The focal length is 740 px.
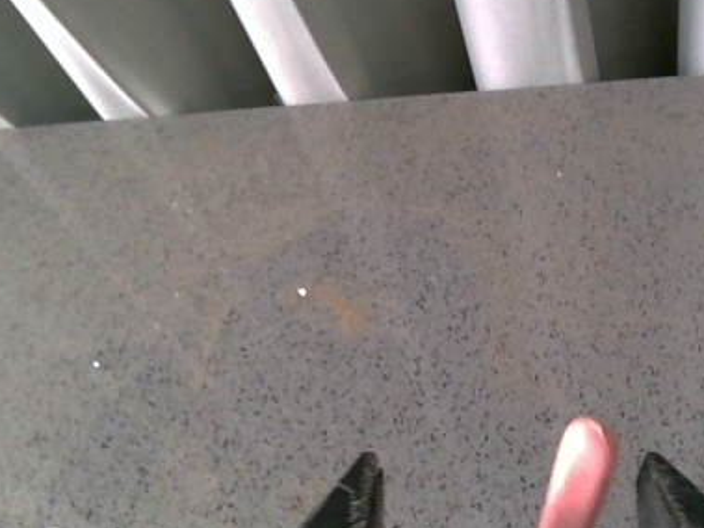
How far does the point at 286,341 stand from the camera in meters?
0.381

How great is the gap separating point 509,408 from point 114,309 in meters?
0.236

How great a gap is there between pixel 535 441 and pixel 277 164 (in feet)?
0.810

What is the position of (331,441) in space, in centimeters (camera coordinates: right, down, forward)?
(-0.9, 8.1, 33.6)

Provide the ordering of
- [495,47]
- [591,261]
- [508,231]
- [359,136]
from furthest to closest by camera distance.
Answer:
[359,136] → [495,47] → [508,231] → [591,261]

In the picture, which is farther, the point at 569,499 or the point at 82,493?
the point at 82,493

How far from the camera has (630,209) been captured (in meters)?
0.364

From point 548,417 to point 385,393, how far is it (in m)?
0.077

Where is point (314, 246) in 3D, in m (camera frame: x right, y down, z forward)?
(-0.020, -0.009, 0.417)

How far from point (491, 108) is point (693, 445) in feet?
0.780

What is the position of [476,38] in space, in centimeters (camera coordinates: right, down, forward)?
(7.4, -13.4, 44.1)

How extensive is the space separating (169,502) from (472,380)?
14.9 centimetres

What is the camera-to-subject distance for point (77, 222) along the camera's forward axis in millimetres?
495

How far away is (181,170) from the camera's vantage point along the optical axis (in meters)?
0.496

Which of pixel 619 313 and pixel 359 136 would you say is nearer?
pixel 619 313

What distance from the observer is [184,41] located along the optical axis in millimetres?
516

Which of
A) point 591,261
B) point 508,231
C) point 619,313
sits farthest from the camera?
point 508,231

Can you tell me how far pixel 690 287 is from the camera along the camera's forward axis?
326 millimetres

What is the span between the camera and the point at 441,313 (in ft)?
1.187

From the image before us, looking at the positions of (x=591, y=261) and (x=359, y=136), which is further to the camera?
(x=359, y=136)

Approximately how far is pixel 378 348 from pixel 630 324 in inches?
4.73

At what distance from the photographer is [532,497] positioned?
0.290 m

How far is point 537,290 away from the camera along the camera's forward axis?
1.154ft
